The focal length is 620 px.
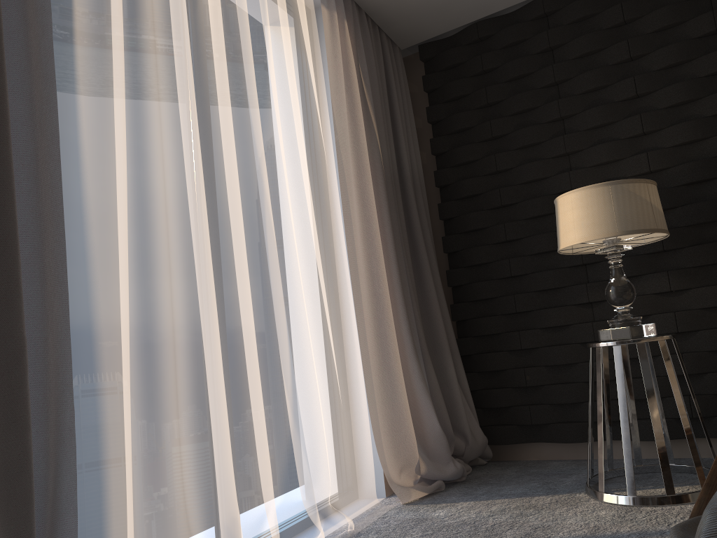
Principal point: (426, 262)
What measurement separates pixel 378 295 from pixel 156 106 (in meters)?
1.37

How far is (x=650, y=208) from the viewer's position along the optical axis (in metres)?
2.47

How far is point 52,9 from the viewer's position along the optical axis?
1501 millimetres

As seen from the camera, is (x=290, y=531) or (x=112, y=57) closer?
(x=112, y=57)

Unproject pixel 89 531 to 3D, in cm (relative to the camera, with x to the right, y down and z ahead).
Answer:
(-75, 60, 138)

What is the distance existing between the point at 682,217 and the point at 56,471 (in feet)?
8.88

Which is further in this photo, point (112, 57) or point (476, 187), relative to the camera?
point (476, 187)

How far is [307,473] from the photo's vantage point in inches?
83.8

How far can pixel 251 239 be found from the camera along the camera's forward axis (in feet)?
7.04

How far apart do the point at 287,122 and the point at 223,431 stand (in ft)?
4.19

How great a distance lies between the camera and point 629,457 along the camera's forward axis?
91.7 inches

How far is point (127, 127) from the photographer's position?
5.66ft

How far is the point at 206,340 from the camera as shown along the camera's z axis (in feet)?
5.83

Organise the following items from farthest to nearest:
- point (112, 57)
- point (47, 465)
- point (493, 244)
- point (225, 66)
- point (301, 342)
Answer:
point (493, 244)
point (301, 342)
point (225, 66)
point (112, 57)
point (47, 465)

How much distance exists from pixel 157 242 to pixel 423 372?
5.42ft

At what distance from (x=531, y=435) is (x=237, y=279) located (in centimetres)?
198

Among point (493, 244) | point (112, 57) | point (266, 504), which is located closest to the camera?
point (112, 57)

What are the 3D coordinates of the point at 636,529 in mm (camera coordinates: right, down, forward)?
(689, 875, 2018)

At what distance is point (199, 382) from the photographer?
1.76m

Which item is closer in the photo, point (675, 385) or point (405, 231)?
point (675, 385)

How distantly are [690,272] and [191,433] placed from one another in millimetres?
2304

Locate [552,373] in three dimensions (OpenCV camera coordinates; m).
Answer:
(0.66, 0.59, 3.25)

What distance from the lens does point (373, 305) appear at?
112 inches
